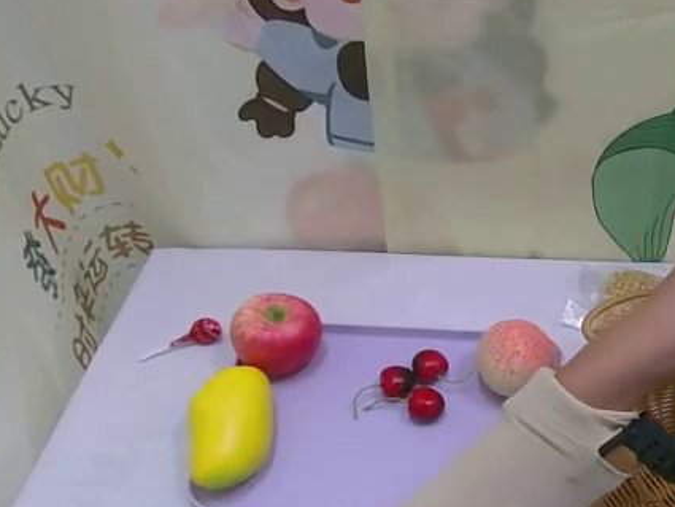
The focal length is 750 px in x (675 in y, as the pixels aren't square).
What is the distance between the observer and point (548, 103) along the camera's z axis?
0.656 metres

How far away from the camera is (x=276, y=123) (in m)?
0.738

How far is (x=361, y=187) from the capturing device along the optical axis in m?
0.777

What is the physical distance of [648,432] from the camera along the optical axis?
36.3cm

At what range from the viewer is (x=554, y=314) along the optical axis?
0.700 meters

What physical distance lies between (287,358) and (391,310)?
0.117 metres

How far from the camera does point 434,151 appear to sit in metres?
0.718

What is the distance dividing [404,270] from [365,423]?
0.707ft

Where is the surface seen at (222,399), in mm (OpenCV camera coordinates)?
(-91, 132, 631)

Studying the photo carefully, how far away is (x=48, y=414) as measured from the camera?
720 millimetres

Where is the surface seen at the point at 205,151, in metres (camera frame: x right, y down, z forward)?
(-0.124, -0.109, 0.786)

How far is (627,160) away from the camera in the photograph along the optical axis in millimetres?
679

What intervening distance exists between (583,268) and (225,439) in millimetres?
391

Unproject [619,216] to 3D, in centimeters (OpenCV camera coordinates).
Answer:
(28.1, -4.3, 72.0)

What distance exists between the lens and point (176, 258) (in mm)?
847
